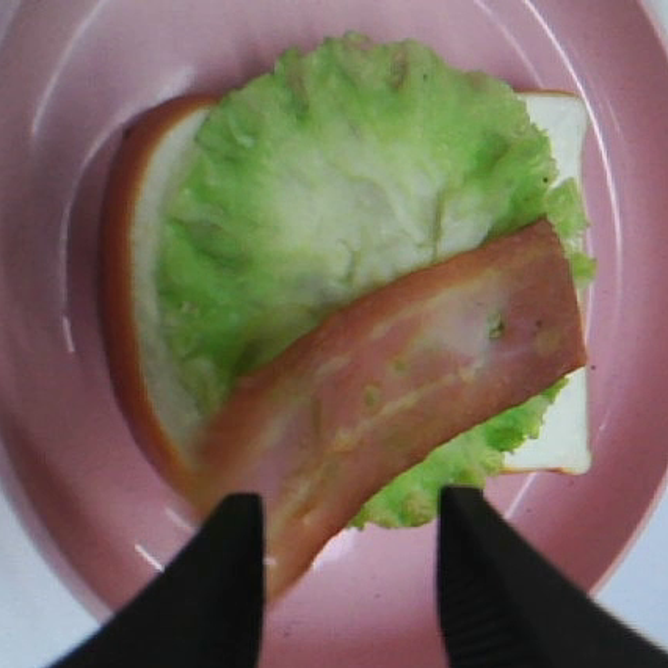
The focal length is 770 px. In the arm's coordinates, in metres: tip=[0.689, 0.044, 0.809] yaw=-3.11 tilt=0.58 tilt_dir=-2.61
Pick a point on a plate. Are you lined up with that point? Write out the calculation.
Plate: pixel (63, 71)
Where the gripper would land: (238, 479)
Gap right in the image ~ -0.027 m
Gap up in the image ~ 0.081 m
Image right, in the arm's axes = (cos(yaw), sin(yaw)) = (cos(-3.11), sin(-3.11)) = (-1.000, -0.032)
Image up, in the arm's axes = (-sin(yaw), cos(yaw)) = (0.032, -1.000)
Move = gap right * image right + gap up * image up = -0.027 * (-1.000, -0.032) + 0.081 * (0.032, -1.000) = (0.030, -0.080) m
New position = tip + move = (0.689, 0.044) + (0.030, -0.080) = (0.719, -0.036) m
Distance to move = sqrt(0.030**2 + (-0.080)**2) = 0.085 m
Lined up (within 0.02 m)? 0.085 >= 0.02, so no
